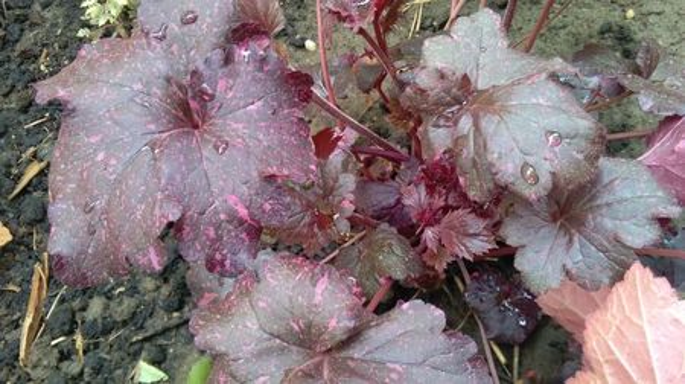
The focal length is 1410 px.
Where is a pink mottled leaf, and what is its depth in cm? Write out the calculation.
Pixel: (501, 113)
Endpoints: (425, 43), (579, 183)
Size in pixels = sqrt((579 - 425)**2 + (183 - 43)**2) = 208 px
True size ~ 6.8 cm
Depth = focal length * true size / size in pixels = 1410 * 6.8 / 208 = 46.1 cm
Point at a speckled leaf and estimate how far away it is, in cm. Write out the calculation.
Pixel: (171, 156)
Endpoints: (49, 217), (308, 83)
Size in pixels = sqrt((308 - 49)**2 + (217 - 83)**2) = 292 px
True size ~ 9.4 cm
Depth = focal length * true size / size in pixels = 1410 * 9.4 / 292 = 45.4 cm
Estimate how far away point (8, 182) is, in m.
0.62
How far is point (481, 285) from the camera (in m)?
0.55
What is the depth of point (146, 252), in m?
0.45
